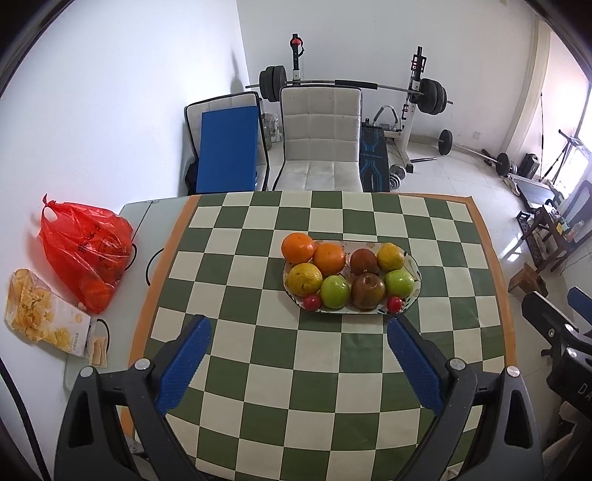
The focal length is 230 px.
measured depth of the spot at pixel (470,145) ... 186.0 cm.
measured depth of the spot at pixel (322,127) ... 100.4 cm.
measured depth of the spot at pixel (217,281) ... 45.9 cm.
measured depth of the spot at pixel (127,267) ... 49.6 cm.
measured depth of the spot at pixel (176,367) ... 7.3 cm.
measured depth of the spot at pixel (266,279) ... 45.5 cm.
